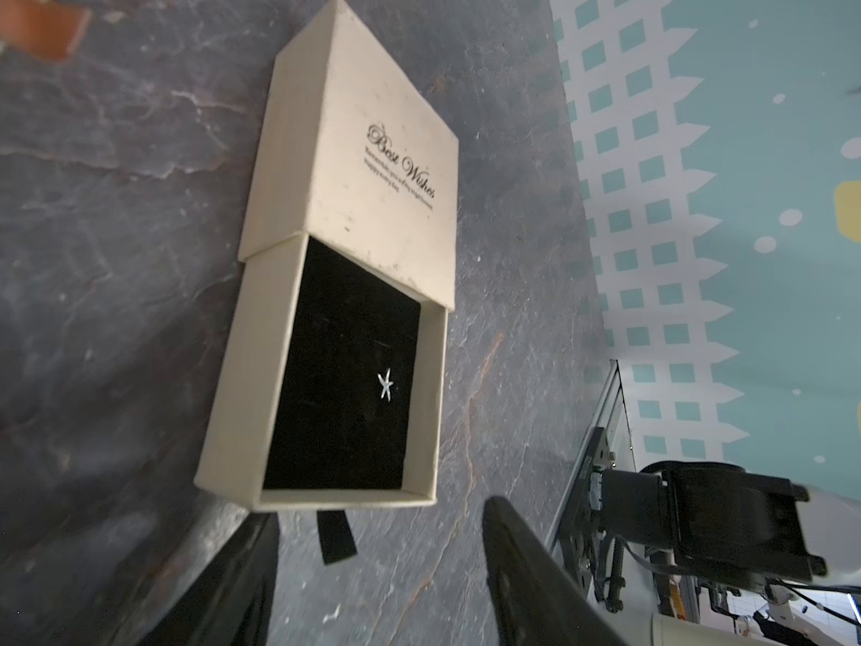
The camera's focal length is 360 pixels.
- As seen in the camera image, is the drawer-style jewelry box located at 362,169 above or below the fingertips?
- above
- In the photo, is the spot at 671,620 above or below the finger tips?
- below
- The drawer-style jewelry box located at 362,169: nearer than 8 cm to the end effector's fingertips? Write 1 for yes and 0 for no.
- 0
